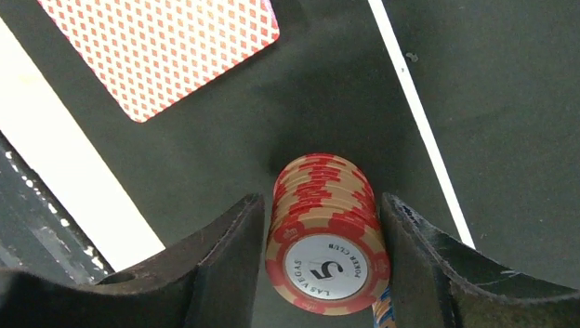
Prompt: How far back from the lens is the spot at <356, 291>, in cm? Roughly is fine. Digits only.
Response: 13

Prompt: How far back from the lens is the spot at <59, 131>, in cm? Roughly is fine. Digits only.
Response: 18

Prompt: How far back from the lens is the spot at <309, 171>, in cm? Roughly is fine. Digits only.
Response: 14

Prompt: How far back from the lens is the spot at <220, 267>, in cm? Roughly is fine. Digits only.
Response: 9

